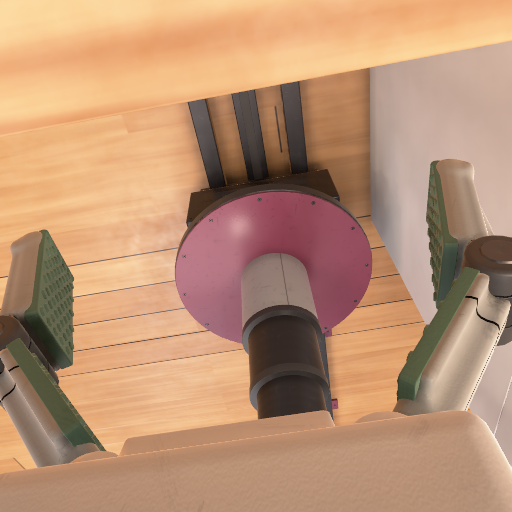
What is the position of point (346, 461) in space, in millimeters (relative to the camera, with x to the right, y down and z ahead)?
(12, 27, 55)

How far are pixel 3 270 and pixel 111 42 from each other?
1250 millimetres

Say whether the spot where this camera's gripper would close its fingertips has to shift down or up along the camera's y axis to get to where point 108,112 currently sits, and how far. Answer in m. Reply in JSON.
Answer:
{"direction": "up", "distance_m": 0.077}

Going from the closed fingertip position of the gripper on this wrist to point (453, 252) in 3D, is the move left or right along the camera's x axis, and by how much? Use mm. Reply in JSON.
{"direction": "right", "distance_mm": 58}

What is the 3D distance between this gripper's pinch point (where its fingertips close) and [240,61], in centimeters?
13.5

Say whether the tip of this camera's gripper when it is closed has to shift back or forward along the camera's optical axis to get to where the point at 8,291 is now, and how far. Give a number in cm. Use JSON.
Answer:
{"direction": "back", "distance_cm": 3.1}

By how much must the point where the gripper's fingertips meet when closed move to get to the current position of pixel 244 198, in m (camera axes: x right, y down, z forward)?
(-0.018, -0.107, 0.716)

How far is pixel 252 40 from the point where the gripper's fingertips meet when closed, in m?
0.138

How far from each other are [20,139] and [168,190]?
376 mm

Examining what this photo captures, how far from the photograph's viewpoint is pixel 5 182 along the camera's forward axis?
3.623 feet

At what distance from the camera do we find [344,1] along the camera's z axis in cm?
23.1

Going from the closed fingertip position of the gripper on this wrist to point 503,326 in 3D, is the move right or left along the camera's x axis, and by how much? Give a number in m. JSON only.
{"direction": "right", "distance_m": 0.066}

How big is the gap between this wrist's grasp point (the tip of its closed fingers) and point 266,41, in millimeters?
139

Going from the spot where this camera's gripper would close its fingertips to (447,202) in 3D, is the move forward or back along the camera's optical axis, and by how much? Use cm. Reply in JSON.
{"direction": "back", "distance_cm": 3.5}

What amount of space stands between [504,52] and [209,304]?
2.565 feet

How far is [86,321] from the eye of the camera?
141.2cm

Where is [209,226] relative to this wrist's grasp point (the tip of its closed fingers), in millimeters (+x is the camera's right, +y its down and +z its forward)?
(-95, -52, 753)

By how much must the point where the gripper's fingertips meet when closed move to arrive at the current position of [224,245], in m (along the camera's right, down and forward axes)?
(-0.065, -0.011, 0.784)

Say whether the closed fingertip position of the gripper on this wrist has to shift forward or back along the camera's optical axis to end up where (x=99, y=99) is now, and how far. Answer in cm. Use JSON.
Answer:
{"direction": "forward", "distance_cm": 9.8}

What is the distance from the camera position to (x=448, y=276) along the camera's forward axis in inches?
4.51
